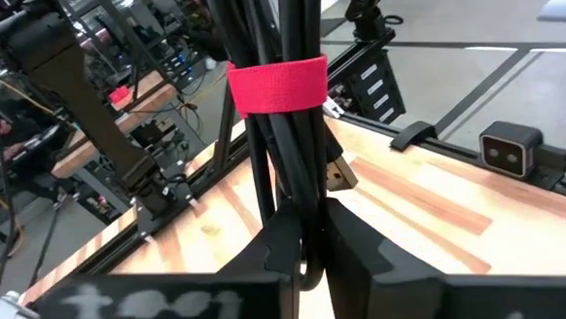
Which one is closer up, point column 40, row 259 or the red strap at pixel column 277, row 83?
red strap at pixel column 277, row 83

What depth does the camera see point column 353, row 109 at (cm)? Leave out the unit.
75

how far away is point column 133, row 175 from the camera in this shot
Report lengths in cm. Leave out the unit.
56

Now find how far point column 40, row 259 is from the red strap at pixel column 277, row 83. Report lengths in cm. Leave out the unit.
381

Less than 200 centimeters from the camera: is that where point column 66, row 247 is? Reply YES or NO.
NO

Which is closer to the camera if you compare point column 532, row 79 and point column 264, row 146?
point column 264, row 146

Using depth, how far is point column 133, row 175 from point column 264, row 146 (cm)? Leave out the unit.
53

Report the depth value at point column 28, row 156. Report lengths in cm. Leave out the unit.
371

